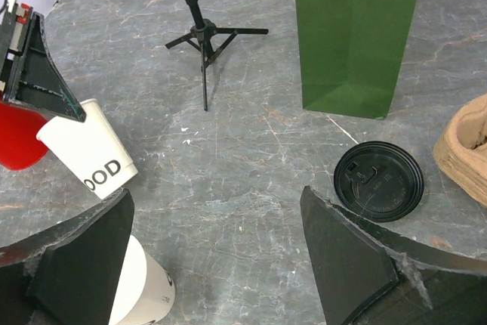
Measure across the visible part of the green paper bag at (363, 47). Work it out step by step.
Actual size ≈ 10.8 cm
Edges: (299, 47), (404, 47)
Size in the image = 404 − 299 = 105 px
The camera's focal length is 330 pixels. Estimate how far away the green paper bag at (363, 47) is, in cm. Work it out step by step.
Depth = focal length × actual size / size in the image = 330 × 10.8 / 105 = 33.9 cm
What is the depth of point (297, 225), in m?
0.385
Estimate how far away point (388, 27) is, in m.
0.317
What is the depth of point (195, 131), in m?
0.495
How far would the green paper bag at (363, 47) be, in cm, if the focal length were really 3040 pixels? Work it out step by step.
Depth = focal length × actual size / size in the image = 3040 × 10.8 / 105 = 312.7 cm
